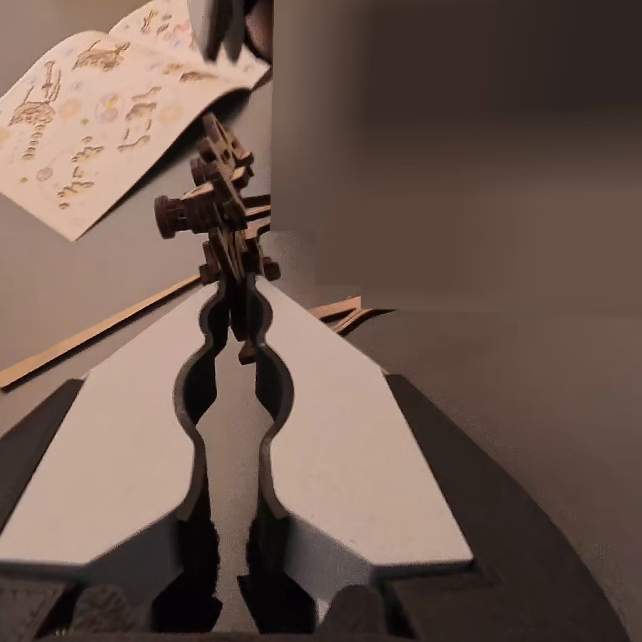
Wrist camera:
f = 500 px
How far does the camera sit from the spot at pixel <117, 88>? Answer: ~30.0 centimeters
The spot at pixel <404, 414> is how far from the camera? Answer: ~9.1 centimeters
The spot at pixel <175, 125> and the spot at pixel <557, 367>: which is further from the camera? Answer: the spot at pixel <175, 125>
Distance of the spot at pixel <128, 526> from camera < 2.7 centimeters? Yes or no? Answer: no
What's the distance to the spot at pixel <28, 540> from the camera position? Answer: ~6.1 centimeters
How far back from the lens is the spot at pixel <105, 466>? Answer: ~7.3 centimeters
